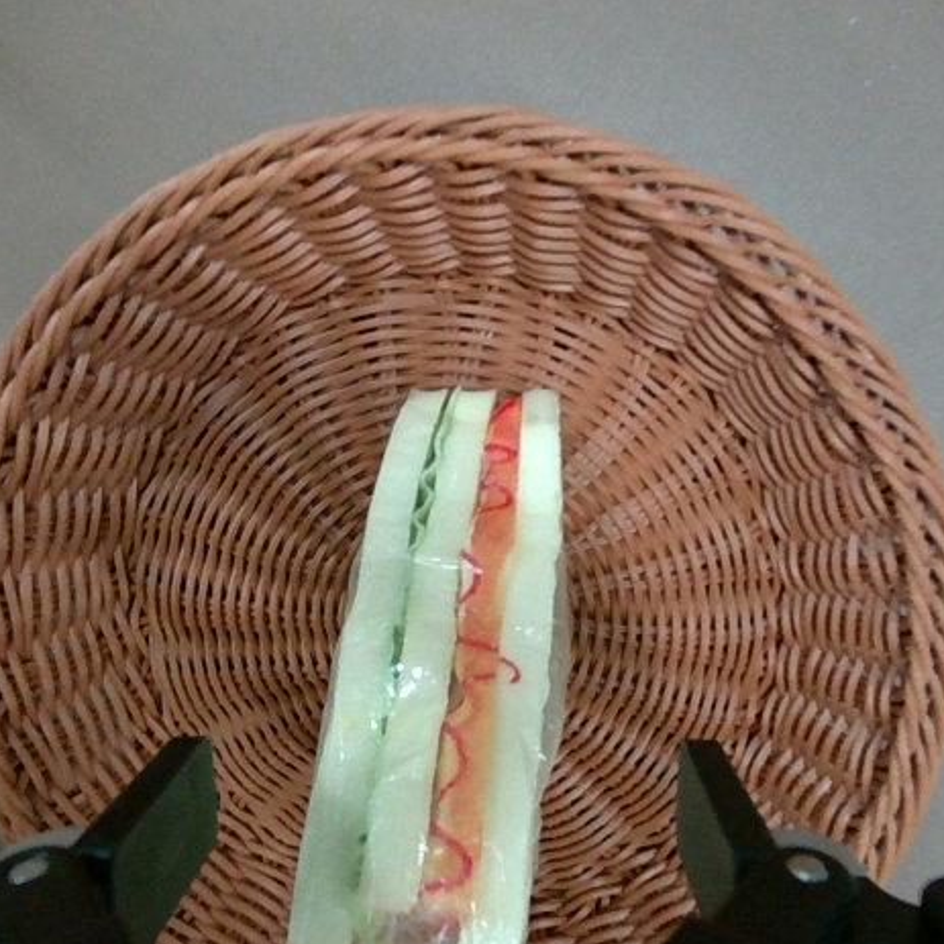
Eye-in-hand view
**Report the horizontal and vertical correction that brings the gripper in line with the basket at (96, 506). Reply in plain English. If something is missing from the image, reply None.**
Just 12.0 centimeters to the left and 3.4 centimeters up.

